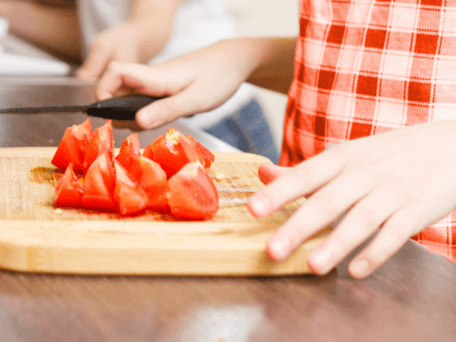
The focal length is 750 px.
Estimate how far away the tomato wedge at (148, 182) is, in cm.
64.2
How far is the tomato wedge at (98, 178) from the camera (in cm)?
63.5
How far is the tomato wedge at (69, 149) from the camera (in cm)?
76.4
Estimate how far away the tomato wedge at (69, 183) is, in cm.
64.2
